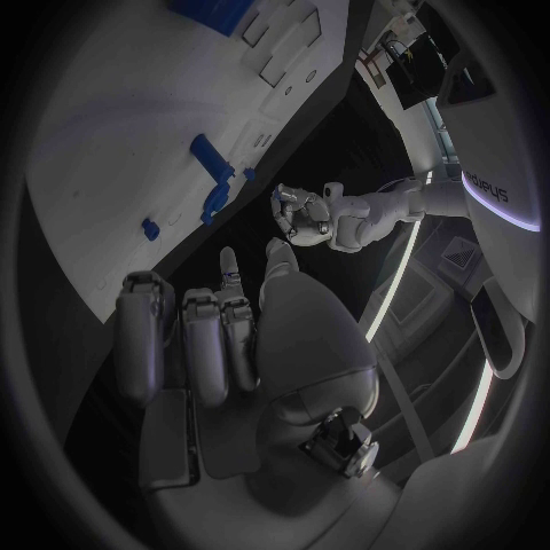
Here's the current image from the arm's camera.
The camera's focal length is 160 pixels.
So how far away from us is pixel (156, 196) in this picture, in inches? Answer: I'd say 4.2in.
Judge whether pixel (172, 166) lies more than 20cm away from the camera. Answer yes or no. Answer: no
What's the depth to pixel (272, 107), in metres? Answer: Estimated at 0.168m.
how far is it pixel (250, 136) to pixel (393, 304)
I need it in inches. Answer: The distance is about 111.5in.
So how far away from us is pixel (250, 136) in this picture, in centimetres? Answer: About 19.5cm from the camera.
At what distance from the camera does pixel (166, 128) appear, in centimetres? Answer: Close to 6.9cm.
